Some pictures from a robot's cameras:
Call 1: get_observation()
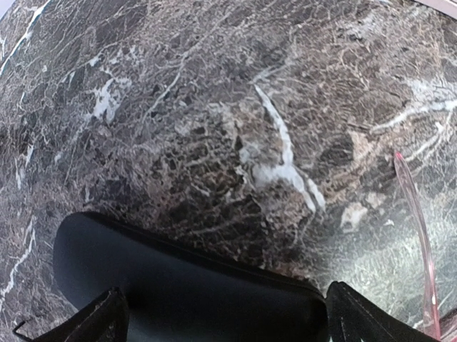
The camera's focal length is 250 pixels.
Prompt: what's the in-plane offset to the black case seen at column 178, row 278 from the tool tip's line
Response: In its own frame, the gripper should go toward the black case seen at column 178, row 278 by 2 centimeters left and 1 centimeter up.

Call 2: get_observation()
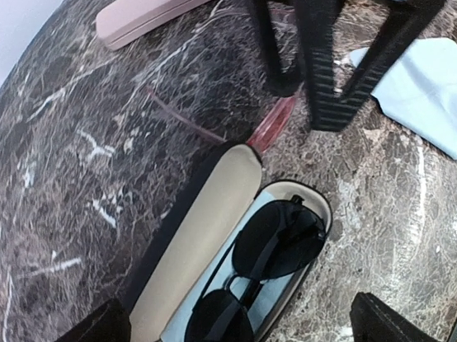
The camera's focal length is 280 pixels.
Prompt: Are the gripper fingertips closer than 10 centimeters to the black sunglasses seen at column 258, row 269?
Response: Yes

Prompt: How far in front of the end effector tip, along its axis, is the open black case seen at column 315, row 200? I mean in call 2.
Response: The remaining forward travel before the fingers are even with the open black case seen at column 315, row 200 is 10 centimeters.

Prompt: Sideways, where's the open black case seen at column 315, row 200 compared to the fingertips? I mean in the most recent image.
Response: The horizontal offset in the image from the tool tip to the open black case seen at column 315, row 200 is 5 centimeters right.

